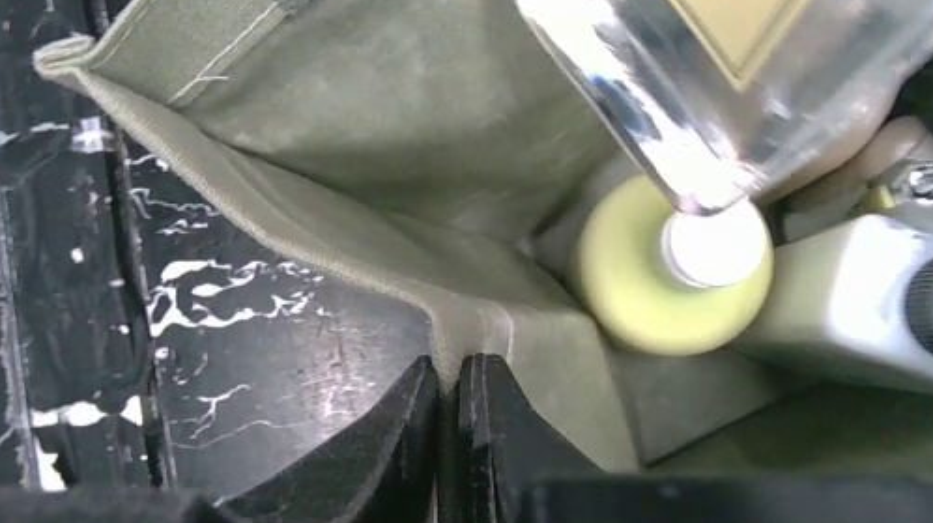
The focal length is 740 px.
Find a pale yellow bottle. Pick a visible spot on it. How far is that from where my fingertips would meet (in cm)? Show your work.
Where the fingertips would meet: pixel (452, 368), depth ≈ 14.9 cm
Pale yellow bottle: pixel (702, 288), depth ≈ 24.6 cm
Ahead = object depth - fingertip depth = 24.6 - 14.9 = 9.7 cm
Right of the fingertips ≈ 7.8 cm
Down from the fingertips ≈ -1.6 cm
Straight-line distance = sqrt(ahead^2 + right^2 + down^2) = sqrt(9.7^2 + 7.8^2 + (-1.6)^2) = 12.5 cm
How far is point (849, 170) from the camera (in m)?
0.31
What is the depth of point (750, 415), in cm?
38.8
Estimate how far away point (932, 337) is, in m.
0.22
